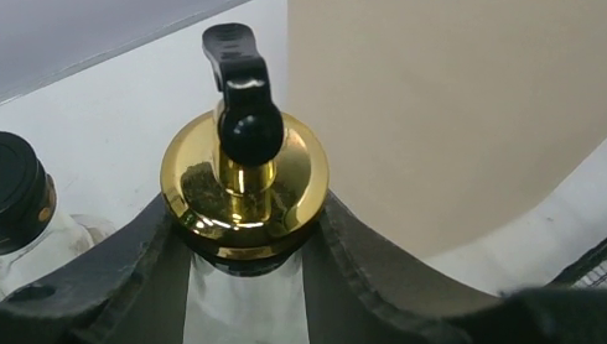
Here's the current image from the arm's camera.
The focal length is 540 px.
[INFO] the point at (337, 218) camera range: 4.4 inches.
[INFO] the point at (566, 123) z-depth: 10.7 inches.
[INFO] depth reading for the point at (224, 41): 3.7 inches.
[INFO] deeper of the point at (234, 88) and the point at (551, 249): The point at (551, 249).
